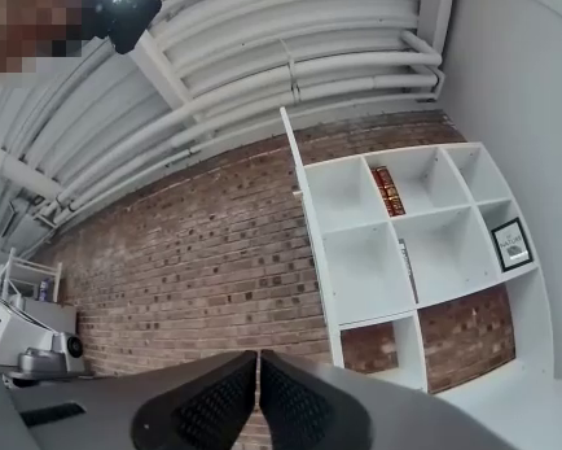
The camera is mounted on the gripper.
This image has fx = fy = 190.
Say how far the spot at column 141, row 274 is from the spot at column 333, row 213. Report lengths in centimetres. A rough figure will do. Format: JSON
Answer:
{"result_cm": 134}
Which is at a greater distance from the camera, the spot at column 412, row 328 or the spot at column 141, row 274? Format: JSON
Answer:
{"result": "spot at column 141, row 274"}
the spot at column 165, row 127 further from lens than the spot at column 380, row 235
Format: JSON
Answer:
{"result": true}
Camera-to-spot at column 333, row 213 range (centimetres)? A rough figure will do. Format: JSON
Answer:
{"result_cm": 101}
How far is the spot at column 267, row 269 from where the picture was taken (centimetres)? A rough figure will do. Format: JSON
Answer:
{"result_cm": 102}
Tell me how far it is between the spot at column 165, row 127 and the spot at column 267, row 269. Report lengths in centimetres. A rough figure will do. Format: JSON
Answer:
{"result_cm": 114}
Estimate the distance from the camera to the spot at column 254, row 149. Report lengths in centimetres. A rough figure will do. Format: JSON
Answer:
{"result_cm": 144}
